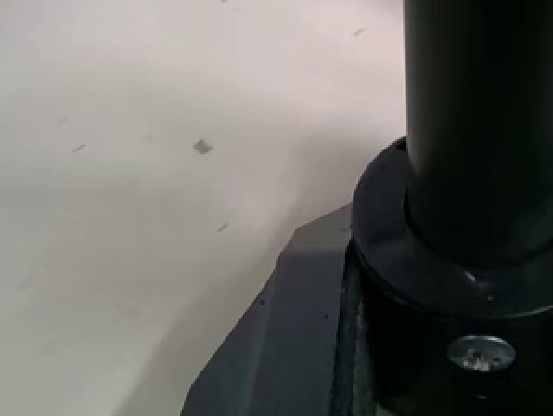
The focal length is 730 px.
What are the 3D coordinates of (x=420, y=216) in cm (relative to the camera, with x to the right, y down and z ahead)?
(1.5, 0.1, 7.4)

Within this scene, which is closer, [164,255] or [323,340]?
[323,340]

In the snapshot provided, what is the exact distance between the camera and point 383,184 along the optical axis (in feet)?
0.269

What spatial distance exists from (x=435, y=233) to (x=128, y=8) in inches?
4.12

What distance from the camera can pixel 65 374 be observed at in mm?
102

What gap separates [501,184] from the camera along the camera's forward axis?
2.60 inches

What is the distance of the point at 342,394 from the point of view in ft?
0.206

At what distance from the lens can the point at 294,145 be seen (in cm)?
12.3

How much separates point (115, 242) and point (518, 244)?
6.5 cm

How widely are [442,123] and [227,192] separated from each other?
0.192ft

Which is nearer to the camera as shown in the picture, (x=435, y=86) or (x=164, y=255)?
(x=435, y=86)

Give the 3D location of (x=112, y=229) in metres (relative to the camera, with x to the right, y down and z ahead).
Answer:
(-0.024, 0.003, 0.116)

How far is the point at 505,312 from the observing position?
6.7cm

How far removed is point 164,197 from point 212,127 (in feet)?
0.054

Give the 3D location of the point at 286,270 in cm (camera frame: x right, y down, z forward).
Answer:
(0.1, 0.6, 7.6)

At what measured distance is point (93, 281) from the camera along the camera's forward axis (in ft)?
0.363

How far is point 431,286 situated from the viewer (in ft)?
0.233

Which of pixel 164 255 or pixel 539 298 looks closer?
pixel 539 298

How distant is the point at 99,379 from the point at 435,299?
5.1 centimetres

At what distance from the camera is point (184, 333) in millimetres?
103
